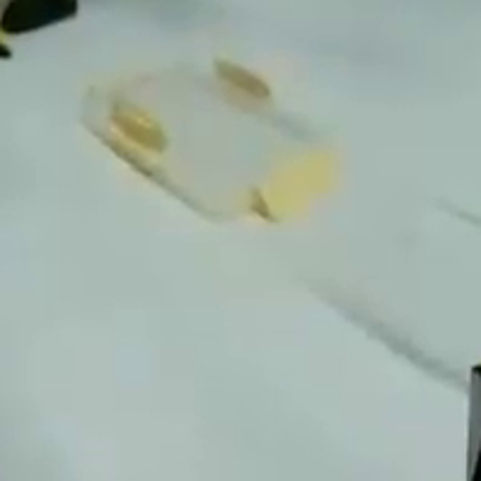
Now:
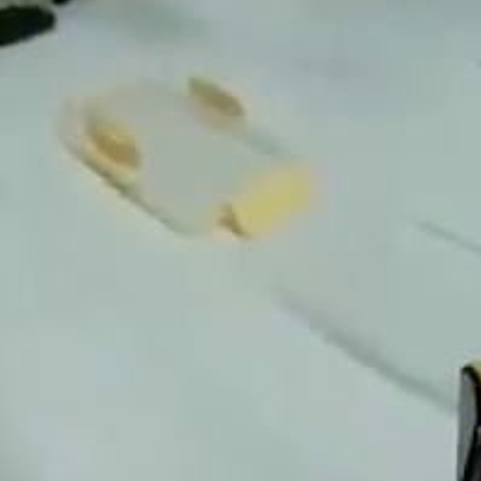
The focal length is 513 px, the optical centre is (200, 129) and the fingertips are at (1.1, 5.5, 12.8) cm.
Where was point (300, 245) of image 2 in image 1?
[329, 229]
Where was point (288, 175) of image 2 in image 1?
[316, 157]
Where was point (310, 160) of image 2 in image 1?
[337, 143]
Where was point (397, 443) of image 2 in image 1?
[423, 432]
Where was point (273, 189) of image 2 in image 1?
[301, 172]
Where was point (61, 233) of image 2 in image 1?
[86, 218]
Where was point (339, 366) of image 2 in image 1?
[367, 353]
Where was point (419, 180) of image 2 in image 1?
[447, 163]
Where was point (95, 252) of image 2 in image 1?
[120, 237]
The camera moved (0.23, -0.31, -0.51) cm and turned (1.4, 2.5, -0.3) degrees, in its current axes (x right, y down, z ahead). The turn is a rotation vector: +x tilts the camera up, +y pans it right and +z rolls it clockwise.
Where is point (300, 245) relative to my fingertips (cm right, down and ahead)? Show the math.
Same point in image 1: (329, 229)
Lens distortion: small
Corrected for the turn = (329, 229) rotated by (-1.4, -2.5, 0.3) degrees = (305, 242)
Disparity in x = 305 - 300 = 5 px, too small to triangulate
Depth by eye ~ 28.5 cm
Right of the camera ~ 5.8 cm
Down from the camera ~ 6.7 cm
From the fingertips = (right, down, depth) - fingertips = (5.8, 6.7, 28.5) - (1.1, 5.5, 12.8) = (4.7, 1.2, 15.7) cm
Would the fingertips close on that exact spot? no
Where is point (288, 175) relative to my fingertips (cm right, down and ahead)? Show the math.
Same point in image 1: (316, 157)
Lens distortion: small
Corrected for the turn = (316, 157) rotated by (-1.4, -2.5, 0.3) degrees = (293, 170)
Disparity in x = 293 - 288 = 5 px, too small to triangulate
Depth by eye ~ 34.1 cm
Right of the camera ~ 6.0 cm
Down from the camera ~ 3.1 cm
From the fingertips = (right, down, depth) - fingertips = (6.0, 3.1, 34.1) - (1.1, 5.5, 12.8) = (4.9, -2.4, 21.3) cm
Would the fingertips close on that exact spot? no
